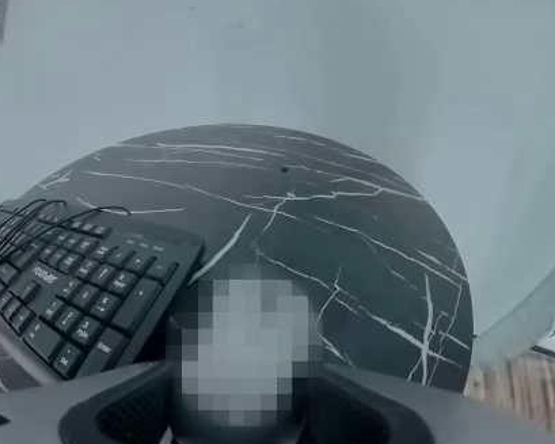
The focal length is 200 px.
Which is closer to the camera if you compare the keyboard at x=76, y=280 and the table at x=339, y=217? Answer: The keyboard is closer to the camera.
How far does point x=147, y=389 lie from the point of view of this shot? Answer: The camera is 1.9 inches from point x=147, y=389.
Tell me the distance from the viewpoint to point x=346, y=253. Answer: Approximately 7.5 inches.
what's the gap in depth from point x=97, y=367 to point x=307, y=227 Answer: 6.1 inches behind.
